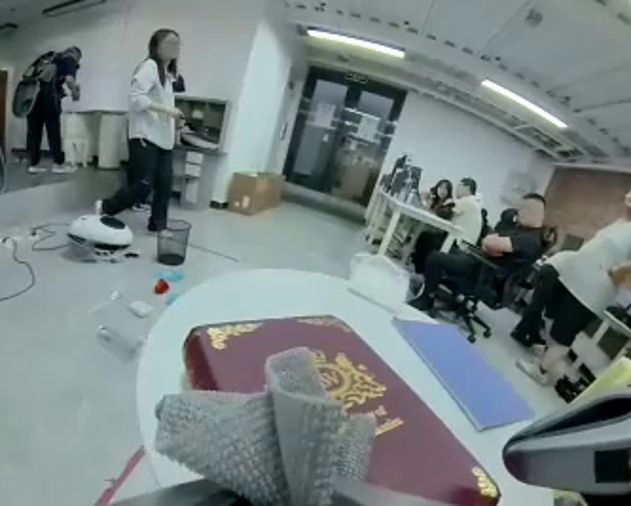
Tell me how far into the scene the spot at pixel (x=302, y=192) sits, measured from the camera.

About 5.27 m

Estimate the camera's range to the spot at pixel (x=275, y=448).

About 0.07 m

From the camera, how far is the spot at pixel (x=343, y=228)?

About 4.40 m

